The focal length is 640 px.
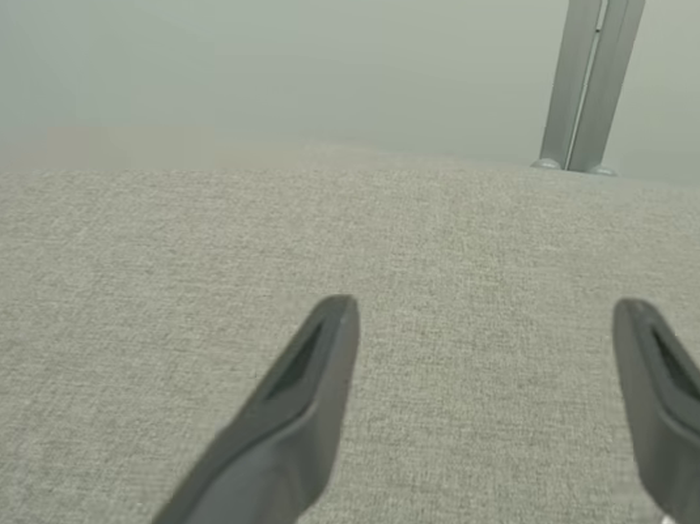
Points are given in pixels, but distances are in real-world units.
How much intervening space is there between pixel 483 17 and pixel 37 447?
57.3 cm

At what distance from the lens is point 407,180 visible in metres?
0.373

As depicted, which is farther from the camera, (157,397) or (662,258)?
(662,258)

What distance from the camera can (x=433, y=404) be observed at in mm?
221

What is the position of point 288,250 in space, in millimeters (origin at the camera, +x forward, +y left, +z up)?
(301, 27, 5)

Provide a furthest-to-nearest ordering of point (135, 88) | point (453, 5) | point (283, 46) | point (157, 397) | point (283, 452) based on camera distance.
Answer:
1. point (135, 88)
2. point (283, 46)
3. point (453, 5)
4. point (157, 397)
5. point (283, 452)

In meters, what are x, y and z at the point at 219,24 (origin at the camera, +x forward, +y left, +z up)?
(0.703, 0.132, 0.247)

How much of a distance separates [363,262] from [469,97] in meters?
0.449

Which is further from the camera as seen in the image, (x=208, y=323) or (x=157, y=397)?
(x=208, y=323)

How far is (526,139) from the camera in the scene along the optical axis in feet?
2.291

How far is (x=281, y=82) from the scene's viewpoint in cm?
72.3

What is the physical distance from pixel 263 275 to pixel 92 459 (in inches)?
4.06

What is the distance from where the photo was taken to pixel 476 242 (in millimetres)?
308

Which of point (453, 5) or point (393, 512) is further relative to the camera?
point (453, 5)

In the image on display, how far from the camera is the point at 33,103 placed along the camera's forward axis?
79.9 centimetres

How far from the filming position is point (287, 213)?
332 millimetres

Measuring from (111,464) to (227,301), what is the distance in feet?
0.268

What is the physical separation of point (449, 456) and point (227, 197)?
0.197 meters

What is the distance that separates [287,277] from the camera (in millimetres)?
283

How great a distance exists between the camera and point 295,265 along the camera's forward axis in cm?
29.0

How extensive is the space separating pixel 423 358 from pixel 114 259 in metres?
0.146

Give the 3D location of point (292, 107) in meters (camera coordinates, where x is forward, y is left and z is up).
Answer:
(0.736, 0.061, 0.171)

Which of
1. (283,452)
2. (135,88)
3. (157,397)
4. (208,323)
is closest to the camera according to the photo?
(283,452)
